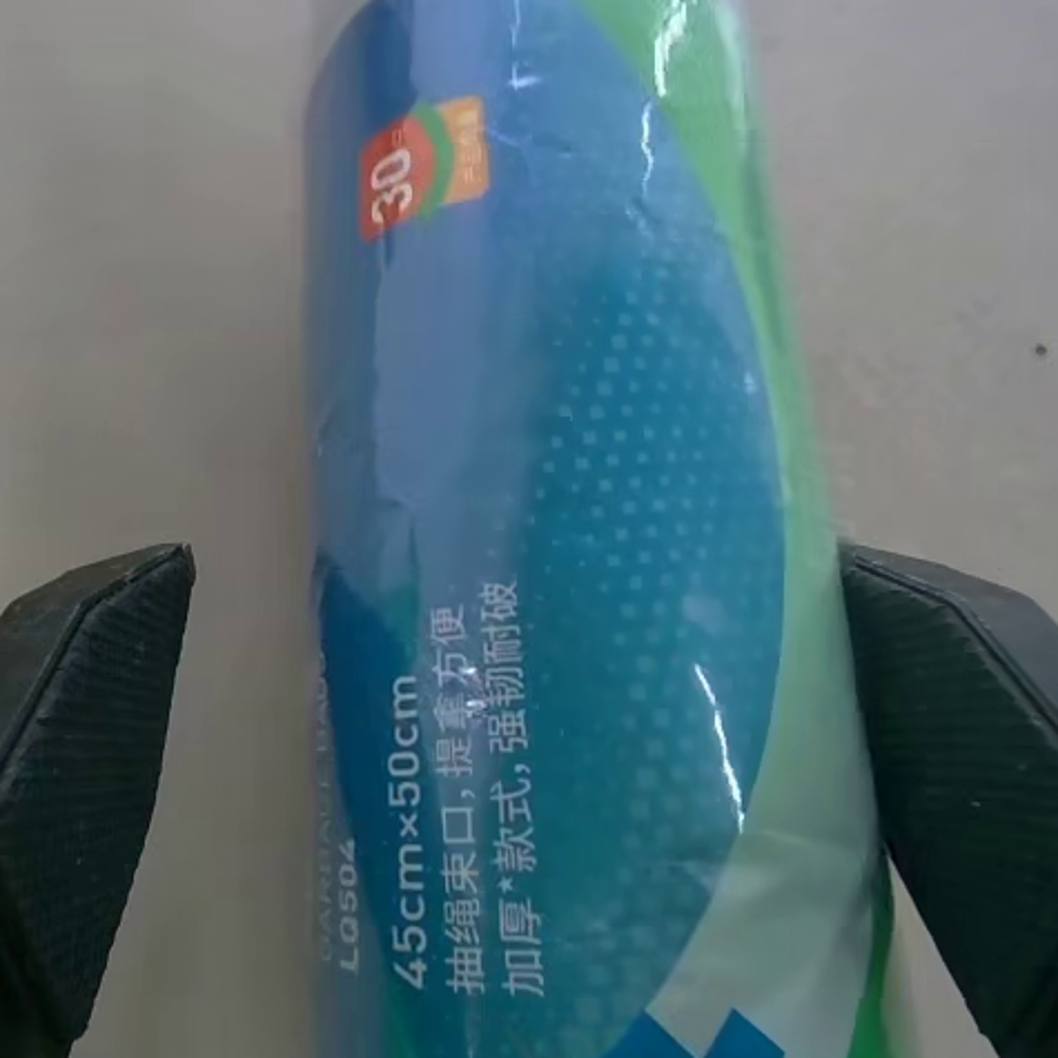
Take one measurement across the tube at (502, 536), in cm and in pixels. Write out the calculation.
Physical span: about 4.8 cm
Endpoints: (313, 539), (832, 531)
Apparent span = sqrt((832 - 313)^2 + (539 - 531)^2) = 519 px
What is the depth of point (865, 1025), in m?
0.070
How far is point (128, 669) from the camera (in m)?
0.081
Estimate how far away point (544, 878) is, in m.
0.068
